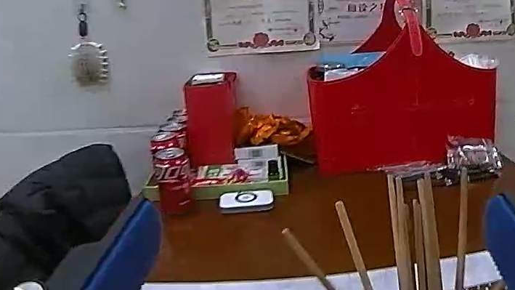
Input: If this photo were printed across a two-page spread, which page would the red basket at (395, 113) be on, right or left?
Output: right
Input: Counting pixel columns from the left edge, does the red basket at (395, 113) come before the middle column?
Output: no
